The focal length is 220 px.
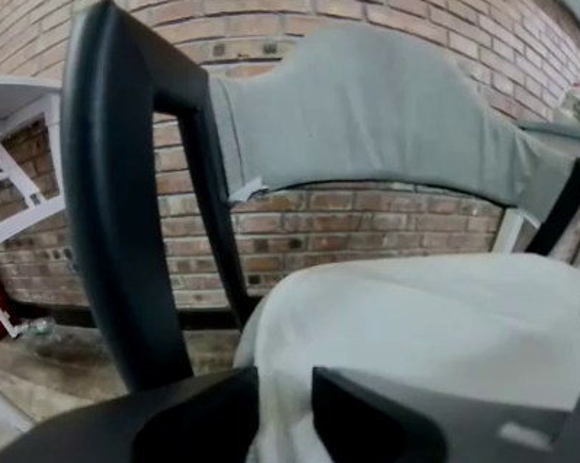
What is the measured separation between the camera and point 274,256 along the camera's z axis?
2.006 ft

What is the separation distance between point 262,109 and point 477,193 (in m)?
0.364

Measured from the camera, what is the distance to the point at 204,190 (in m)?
0.160

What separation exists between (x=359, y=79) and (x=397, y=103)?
2.83 inches

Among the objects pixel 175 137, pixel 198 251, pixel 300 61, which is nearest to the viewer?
pixel 300 61

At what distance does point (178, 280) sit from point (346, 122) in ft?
1.977

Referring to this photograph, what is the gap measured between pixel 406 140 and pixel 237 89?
0.911 feet

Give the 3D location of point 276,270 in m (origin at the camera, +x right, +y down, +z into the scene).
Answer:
(-0.038, 0.114, 0.631)

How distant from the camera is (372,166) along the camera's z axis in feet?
1.107

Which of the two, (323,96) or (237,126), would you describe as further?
(323,96)

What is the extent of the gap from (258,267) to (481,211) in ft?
2.534

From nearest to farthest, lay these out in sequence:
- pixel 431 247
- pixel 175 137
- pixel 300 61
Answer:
1. pixel 300 61
2. pixel 175 137
3. pixel 431 247

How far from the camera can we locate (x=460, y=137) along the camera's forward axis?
1.010 ft

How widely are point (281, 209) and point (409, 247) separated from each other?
16.53 inches

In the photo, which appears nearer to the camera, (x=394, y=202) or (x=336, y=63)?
(x=336, y=63)

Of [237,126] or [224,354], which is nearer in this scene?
[237,126]

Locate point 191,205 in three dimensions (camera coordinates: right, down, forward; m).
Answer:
(-0.249, -0.071, 0.531)

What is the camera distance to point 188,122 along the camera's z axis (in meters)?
0.127

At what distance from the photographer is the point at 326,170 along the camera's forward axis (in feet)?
1.028

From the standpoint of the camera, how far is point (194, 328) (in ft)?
2.203

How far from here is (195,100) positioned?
0.118m

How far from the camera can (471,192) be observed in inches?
12.58

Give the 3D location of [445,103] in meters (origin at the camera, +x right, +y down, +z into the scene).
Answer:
(0.257, -0.222, 0.306)
